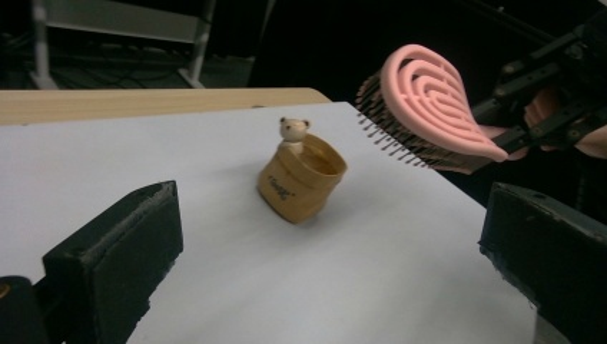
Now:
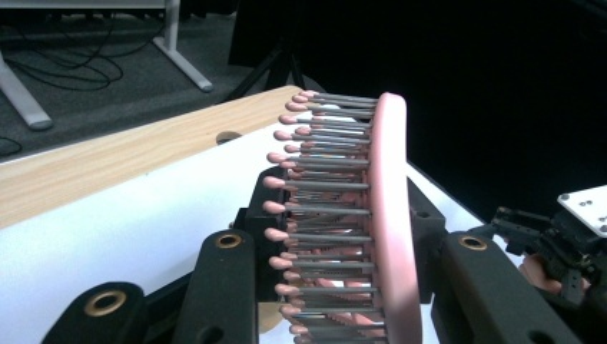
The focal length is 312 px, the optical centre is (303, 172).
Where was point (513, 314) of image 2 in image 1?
on the gripper
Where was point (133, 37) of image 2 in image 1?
[161, 67]
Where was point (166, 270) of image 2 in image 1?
[217, 170]
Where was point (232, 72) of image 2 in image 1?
hidden
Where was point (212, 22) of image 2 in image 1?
[231, 62]
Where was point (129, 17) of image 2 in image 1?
[159, 51]
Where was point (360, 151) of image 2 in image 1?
moved
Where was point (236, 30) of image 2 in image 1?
[256, 66]
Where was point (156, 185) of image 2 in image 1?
[208, 120]
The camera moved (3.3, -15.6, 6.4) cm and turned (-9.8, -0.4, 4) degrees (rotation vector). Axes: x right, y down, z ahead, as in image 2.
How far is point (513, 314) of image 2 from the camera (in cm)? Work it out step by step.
Match in image 1: it moves with the camera, so can't triangulate
Depth by eye ≈ 5.2 cm
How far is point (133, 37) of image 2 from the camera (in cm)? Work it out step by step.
Match in image 1: (161, 67)
Lens distortion: small
With the camera's turn undone = (161, 67) rotated by (9.8, 0.4, -4) degrees = (144, 15)
Shift in y = 15 - 37 = -22 px
Pixels from centre = 15 - 172 = -157 px
Depth = (focal length × move down - pixels from centre × move ahead) / shift = (312 × (-15.6) - (-157) × 6.4) / (-22) = (-4867.2 - (-1004.8)) / (-22) = -3862.4 / (-22) = 175.6 cm
